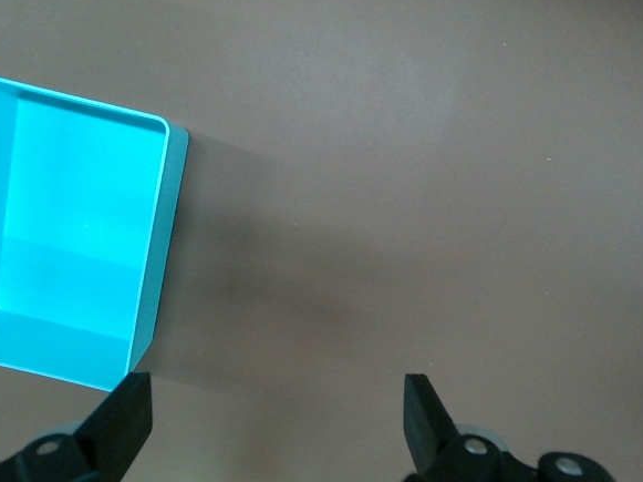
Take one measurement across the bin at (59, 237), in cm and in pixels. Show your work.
Actual span ~ 33.3 cm
Edge pixels: (19, 369), (70, 96)
Apparent span = sqrt((70 - 19)**2 + (369 - 96)**2) = 278 px
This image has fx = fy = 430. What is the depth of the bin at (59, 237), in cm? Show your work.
Distance = focal length * actual span / apparent span = 430 * 33.3 / 278 = 51.5 cm
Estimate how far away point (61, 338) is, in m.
0.56
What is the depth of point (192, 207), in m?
0.56
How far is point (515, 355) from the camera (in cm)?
58.2
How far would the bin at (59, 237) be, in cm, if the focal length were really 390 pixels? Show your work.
Distance = focal length * actual span / apparent span = 390 * 33.3 / 278 = 46.7 cm
